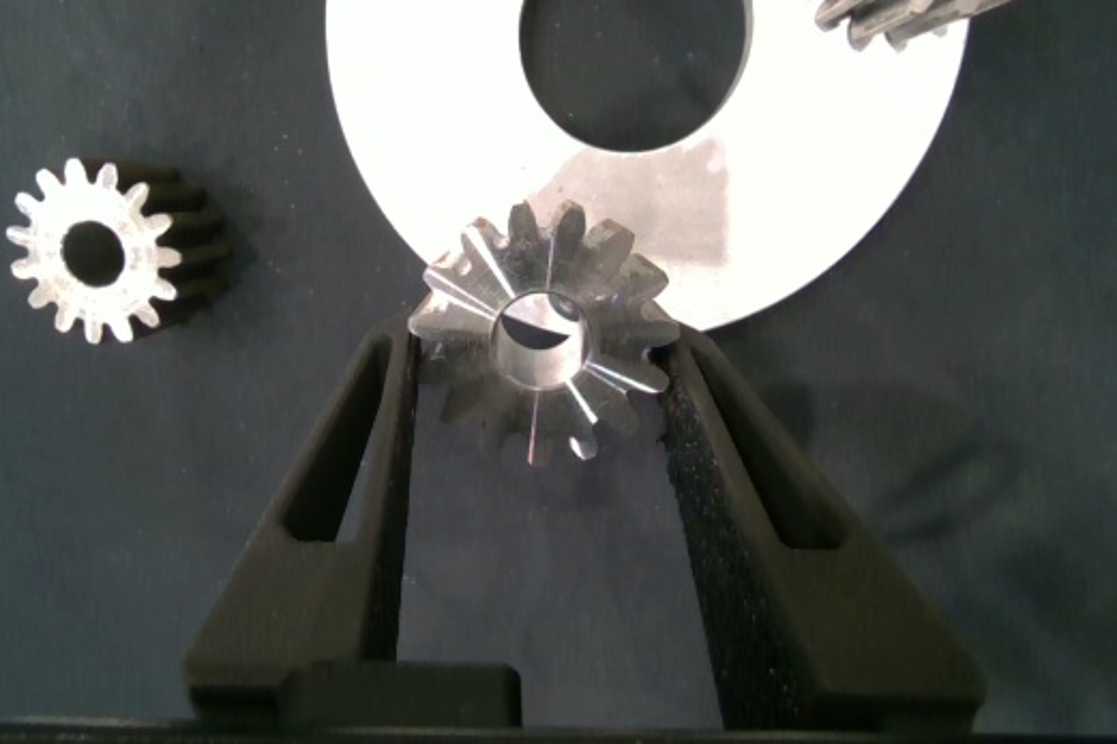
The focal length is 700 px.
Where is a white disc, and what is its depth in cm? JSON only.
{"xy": [747, 204], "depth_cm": 16.2}
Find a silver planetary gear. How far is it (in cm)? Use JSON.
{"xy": [899, 5], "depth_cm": 14.1}
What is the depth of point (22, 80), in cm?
17.6
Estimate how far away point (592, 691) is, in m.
0.20
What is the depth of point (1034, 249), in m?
0.17
